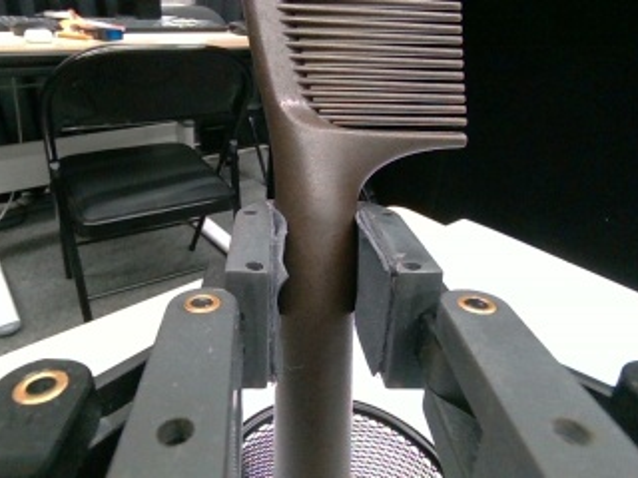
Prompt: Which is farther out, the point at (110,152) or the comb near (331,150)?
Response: The point at (110,152) is farther.

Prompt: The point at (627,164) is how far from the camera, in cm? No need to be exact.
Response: Its depth is about 91 cm.

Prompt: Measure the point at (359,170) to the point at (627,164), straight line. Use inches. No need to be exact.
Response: That's roughly 40 in.

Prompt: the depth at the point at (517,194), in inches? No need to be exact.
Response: I'd say 43 in.

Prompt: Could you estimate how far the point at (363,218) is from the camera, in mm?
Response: Somewhere near 102 mm.

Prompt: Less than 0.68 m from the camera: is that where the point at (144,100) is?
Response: No

